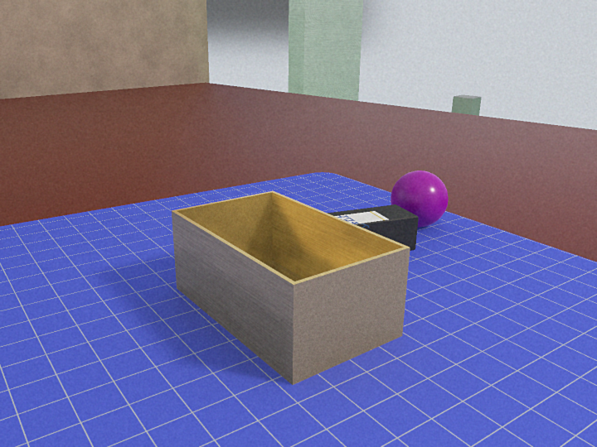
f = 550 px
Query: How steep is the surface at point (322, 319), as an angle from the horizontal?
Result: 90 deg
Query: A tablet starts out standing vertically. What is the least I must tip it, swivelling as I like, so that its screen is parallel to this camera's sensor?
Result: 20 deg
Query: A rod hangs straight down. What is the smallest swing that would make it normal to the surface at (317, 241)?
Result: 90 deg
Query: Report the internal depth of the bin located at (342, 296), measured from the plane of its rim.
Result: 42 mm
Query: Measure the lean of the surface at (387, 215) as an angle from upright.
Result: 89 deg
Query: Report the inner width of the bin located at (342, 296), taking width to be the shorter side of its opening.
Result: 59 mm
